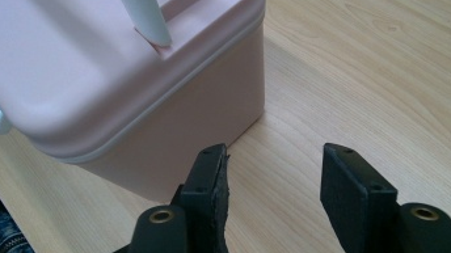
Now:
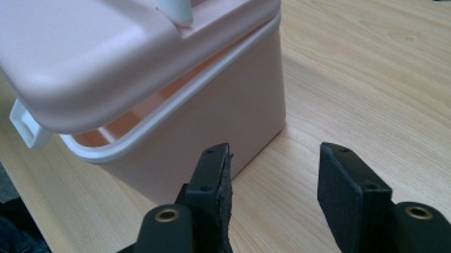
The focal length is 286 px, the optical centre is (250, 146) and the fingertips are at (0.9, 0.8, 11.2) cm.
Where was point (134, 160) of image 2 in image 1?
[112, 158]
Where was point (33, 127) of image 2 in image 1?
out of view
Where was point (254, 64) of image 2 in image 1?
[235, 60]
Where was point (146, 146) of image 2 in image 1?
[124, 145]
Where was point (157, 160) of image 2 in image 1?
[137, 157]
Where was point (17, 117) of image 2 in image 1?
out of view
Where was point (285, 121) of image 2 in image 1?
[263, 108]
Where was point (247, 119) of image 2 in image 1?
[225, 111]
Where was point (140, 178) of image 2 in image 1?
[120, 173]
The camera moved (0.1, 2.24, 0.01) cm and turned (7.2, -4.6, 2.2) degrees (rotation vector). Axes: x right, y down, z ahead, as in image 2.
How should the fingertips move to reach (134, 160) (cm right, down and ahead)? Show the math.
In image 1: (112, 158)
Lens distortion: small
Corrected for the turn = (112, 158) rotated by (-7.2, 4.6, -2.2) degrees = (139, 198)
Shift in y = 198 - 160 = 38 px
Pixels from centre = 198 - 146 = 52 px
Depth = (focal length * move down - pixels from centre * move ahead) / shift = (286 * 2.24 - 52 * 0.01) / 38 = (640.64 - 0.52) / 38 = 640.12 / 38 = 16.8 cm
Right of the camera = (x - centre x) * depth / focal length = (134 - 250) * 16.8 / 286 = -6.8 cm
Down from the camera = (y - centre y) * depth / focal length = (160 - 146) * 16.8 / 286 = 0.8 cm
From the fingertips = (right, down, depth) - fingertips = (-6.8, 0.8, 16.8) - (0.9, 0.8, 11.2) = (-7.7, 0.0, 5.6) cm
Between the fingers? no
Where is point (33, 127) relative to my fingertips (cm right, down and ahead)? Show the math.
In image 1: out of view, so can't triangulate
Depth by eye ≈ 21.1 cm
Right of the camera ≈ -16.2 cm
Down from the camera ≈ -1.4 cm
From the fingertips = (right, down, depth) - fingertips = (-16.2, -1.4, 21.1) - (0.9, 0.8, 11.2) = (-17.1, -2.2, 9.9) cm
Between the fingers? no
